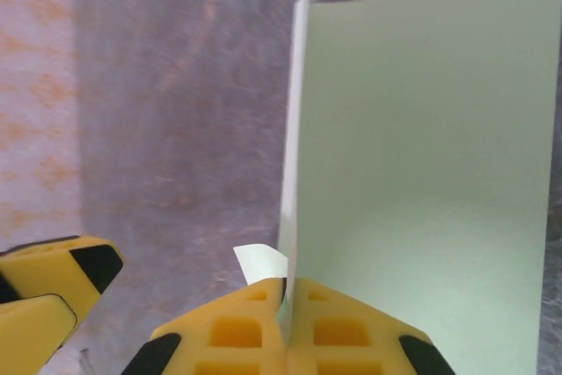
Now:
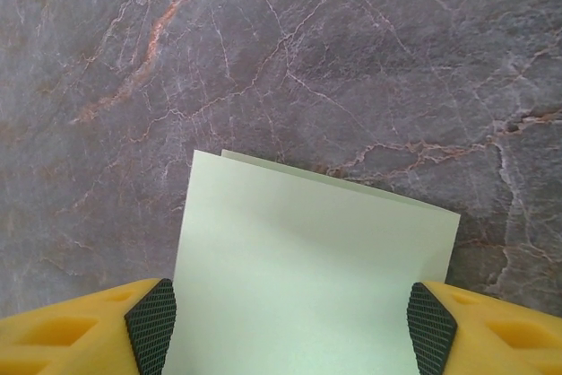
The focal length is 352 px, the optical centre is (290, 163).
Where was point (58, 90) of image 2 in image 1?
[150, 67]
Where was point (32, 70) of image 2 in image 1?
[134, 59]
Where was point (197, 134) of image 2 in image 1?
[239, 61]
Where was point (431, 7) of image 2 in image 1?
out of view
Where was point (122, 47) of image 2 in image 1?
[189, 19]
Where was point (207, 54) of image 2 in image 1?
[242, 0]
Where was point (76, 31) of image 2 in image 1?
[160, 19]
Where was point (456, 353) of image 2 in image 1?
on the gripper
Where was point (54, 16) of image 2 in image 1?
[146, 14]
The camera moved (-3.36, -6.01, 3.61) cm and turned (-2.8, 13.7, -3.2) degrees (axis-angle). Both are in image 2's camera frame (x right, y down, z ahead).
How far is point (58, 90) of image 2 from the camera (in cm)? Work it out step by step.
Same point in image 1: (150, 67)
Lens distortion: small
Without the rotation = (150, 67) rotated by (2.8, -13.7, 3.2) degrees = (44, 22)
Parallax in y = 22 - 90 = -68 px
Pixels from centre = 22 - 163 = -141 px
Depth = (focal length * move down - pixels from centre * move ahead) / parallax = (352 * (-6.01) - (-141) * 3.61) / (-68) = (-2115.52 - (-509.01)) / (-68) = -1606.51 / (-68) = 23.6 cm
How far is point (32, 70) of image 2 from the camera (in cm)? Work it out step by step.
Same point in image 1: (134, 59)
Lens distortion: small
Without the rotation = (134, 59) rotated by (2.8, -13.7, 3.2) degrees = (23, 10)
Parallax in y = 10 - 70 = -60 px
Pixels from centre = 10 - 163 = -153 px
Depth = (focal length * move down - pixels from centre * move ahead) / parallax = (352 * (-6.01) - (-153) * 3.61) / (-60) = (-2115.52 - (-552.33)) / (-60) = -1563.19 / (-60) = 26.1 cm
